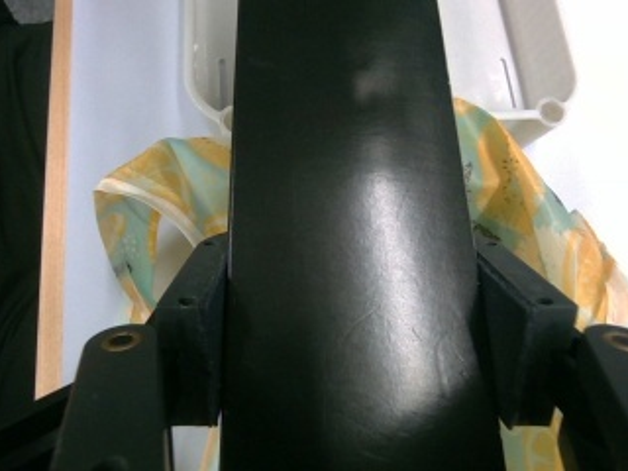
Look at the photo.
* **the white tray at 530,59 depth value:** 25.8 cm
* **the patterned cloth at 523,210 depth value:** 16.2 cm
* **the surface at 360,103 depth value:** 9.5 cm
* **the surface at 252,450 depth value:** 7.5 cm
